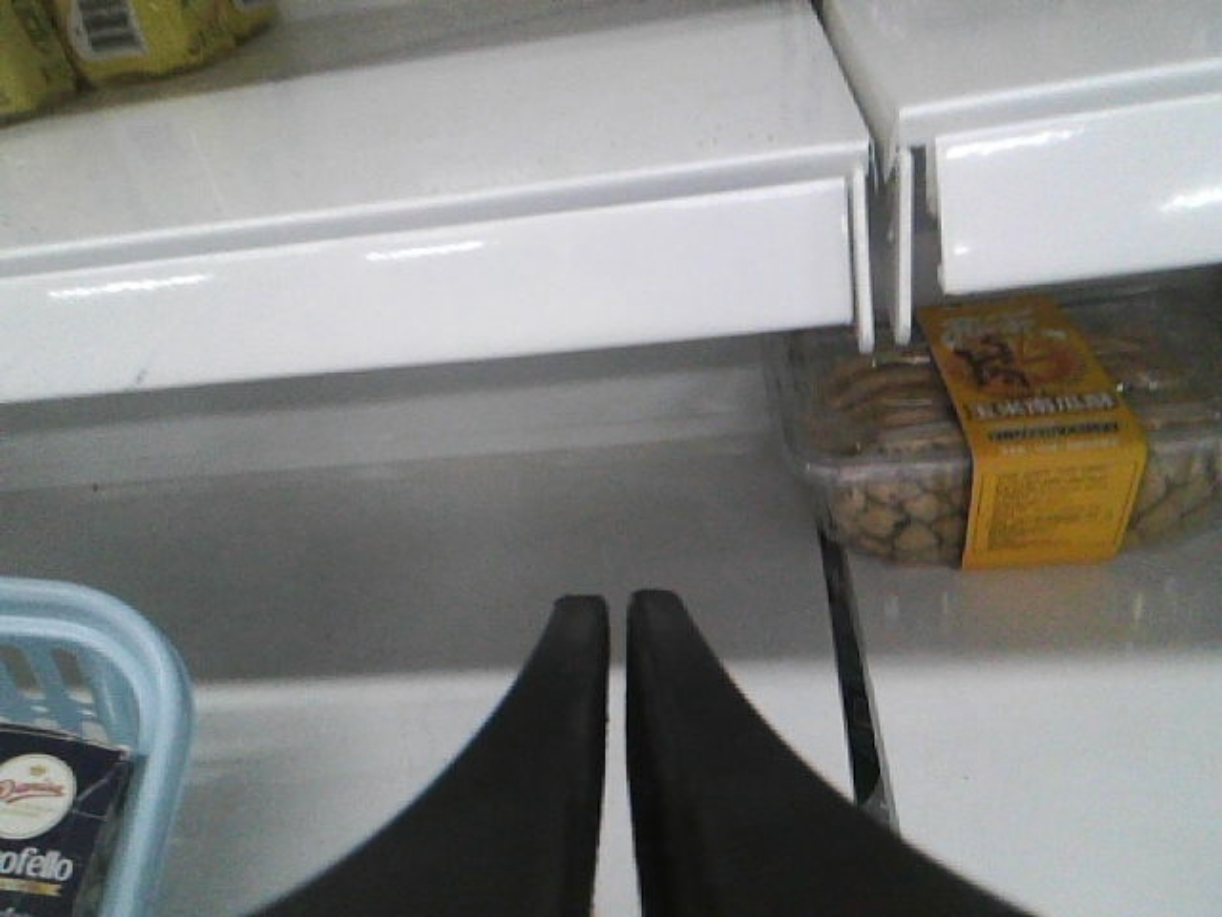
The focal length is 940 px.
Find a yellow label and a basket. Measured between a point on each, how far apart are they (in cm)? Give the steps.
Yellow label: pixel (1054, 434), depth ≈ 42.6 cm
Basket: pixel (90, 669), depth ≈ 31.9 cm
Difference across the image ≈ 38.2 cm
Depth difference = 42.6 − 31.9 = 10.7 cm
Total distance = √(difference across the image² + depth difference²) = √(38.2² + 10.7²) = 39.7 cm
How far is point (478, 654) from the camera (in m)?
0.505
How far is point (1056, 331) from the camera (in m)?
0.496
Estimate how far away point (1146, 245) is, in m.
0.166
